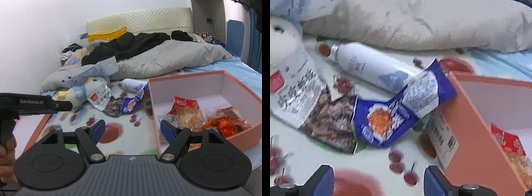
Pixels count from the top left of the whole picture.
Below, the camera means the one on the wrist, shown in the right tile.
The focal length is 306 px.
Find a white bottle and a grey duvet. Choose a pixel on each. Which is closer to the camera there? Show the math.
White bottle: pixel (367, 64), depth ≈ 53.4 cm
Grey duvet: pixel (420, 13), depth ≈ 71.4 cm
Depths: 53.4 < 71.4
Closer: white bottle
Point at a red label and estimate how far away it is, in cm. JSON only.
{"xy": [273, 82], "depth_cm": 42.9}
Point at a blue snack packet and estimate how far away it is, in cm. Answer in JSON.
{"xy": [390, 116], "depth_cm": 48.0}
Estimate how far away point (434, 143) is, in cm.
47.1
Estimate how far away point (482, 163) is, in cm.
35.3
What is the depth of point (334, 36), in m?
0.637
